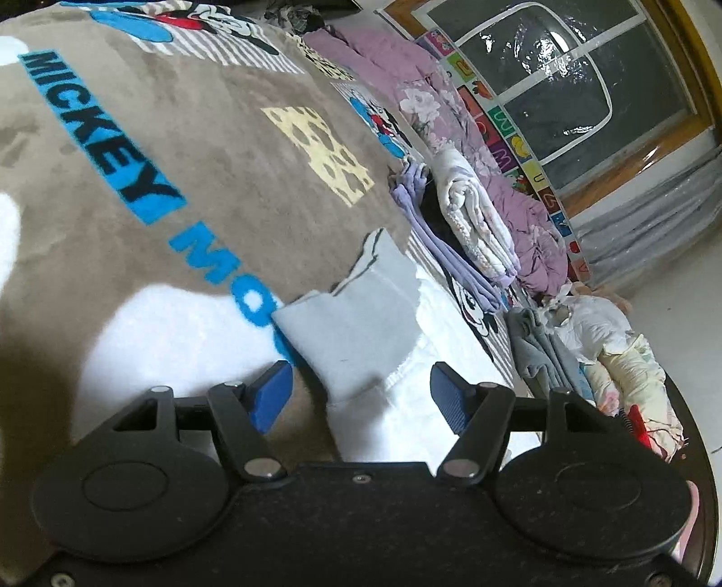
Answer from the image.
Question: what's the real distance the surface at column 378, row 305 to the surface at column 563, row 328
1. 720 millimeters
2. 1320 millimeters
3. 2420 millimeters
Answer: 2.

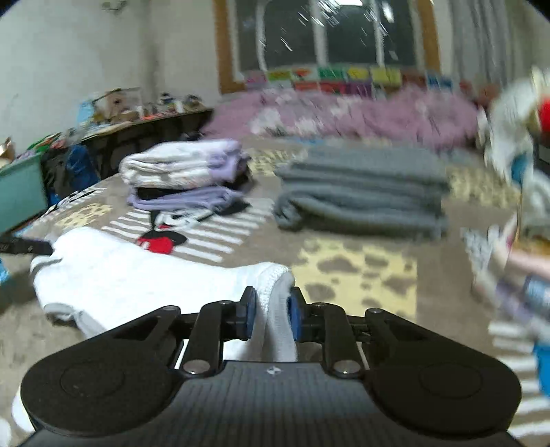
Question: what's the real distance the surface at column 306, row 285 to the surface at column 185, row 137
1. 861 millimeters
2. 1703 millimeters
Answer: 2.

